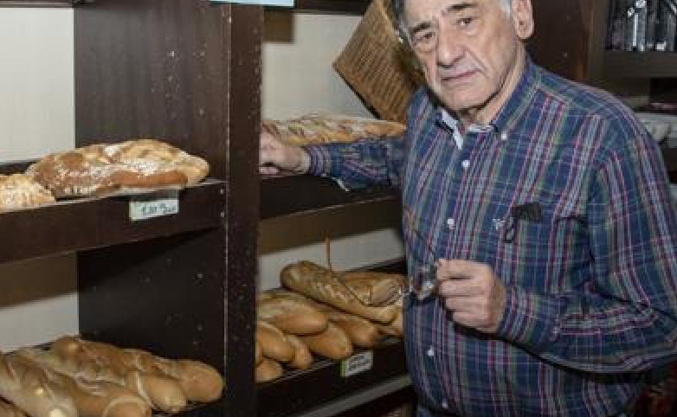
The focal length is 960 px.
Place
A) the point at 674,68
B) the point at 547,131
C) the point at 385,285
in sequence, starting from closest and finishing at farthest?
the point at 547,131 < the point at 385,285 < the point at 674,68

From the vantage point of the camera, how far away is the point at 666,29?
3.20 metres

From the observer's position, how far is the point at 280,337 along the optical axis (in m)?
1.98

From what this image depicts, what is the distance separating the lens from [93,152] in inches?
60.3

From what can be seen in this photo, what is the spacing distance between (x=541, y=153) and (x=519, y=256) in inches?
6.9

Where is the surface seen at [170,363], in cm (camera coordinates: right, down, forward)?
(-31, 28, 172)

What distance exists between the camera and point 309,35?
2518mm

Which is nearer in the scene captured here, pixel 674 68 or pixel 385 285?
pixel 385 285

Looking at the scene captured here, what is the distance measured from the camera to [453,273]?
1521 millimetres

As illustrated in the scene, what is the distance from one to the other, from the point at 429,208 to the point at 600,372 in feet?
1.34

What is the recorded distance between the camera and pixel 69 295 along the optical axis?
2.03 metres

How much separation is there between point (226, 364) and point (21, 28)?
30.5 inches

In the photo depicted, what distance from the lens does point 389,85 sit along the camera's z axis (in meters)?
2.40

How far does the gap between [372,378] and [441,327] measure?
1.52 ft

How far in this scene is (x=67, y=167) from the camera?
4.84 feet

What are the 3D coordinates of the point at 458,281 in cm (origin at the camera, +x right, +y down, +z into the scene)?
(19, 12, 153)

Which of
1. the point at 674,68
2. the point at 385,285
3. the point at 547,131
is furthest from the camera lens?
the point at 674,68

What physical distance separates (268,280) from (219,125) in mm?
987

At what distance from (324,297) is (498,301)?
83 centimetres

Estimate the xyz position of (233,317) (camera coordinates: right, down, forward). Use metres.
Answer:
(-0.19, 0.20, 1.71)

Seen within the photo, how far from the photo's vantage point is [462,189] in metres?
1.68

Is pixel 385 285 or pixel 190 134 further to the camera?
pixel 385 285

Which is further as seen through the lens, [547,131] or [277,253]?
[277,253]
